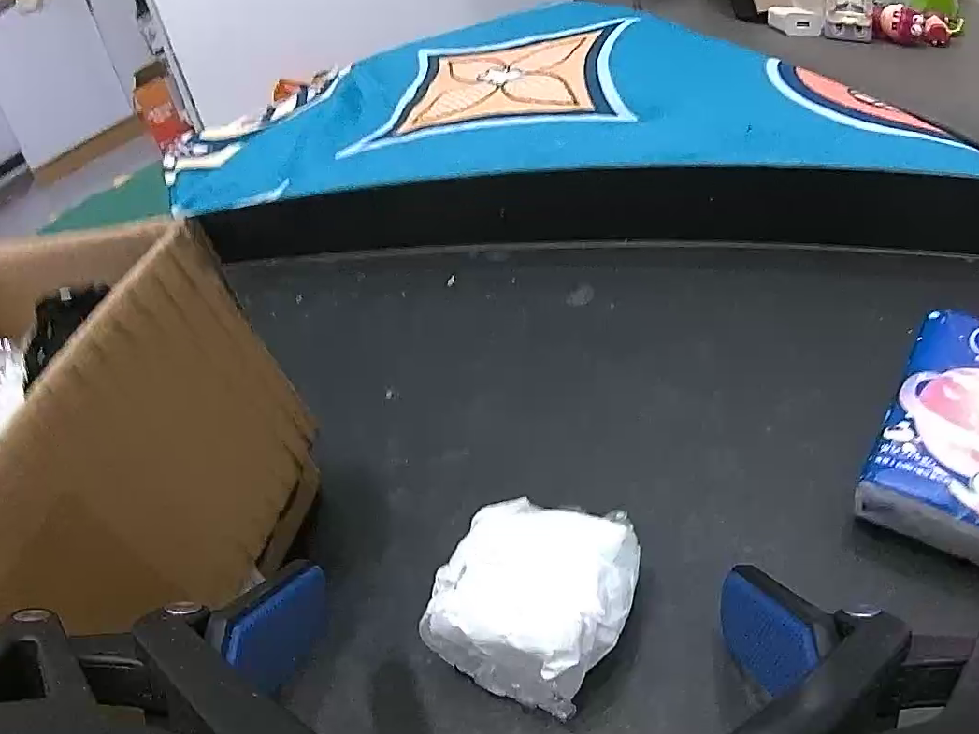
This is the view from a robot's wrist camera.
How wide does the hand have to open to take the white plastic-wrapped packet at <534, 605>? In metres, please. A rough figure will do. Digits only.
0.04
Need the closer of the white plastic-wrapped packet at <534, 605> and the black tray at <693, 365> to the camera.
white plastic-wrapped packet
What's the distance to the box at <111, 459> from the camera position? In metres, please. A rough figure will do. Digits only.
0.12
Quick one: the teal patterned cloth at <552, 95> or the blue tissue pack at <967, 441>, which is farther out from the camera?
teal patterned cloth
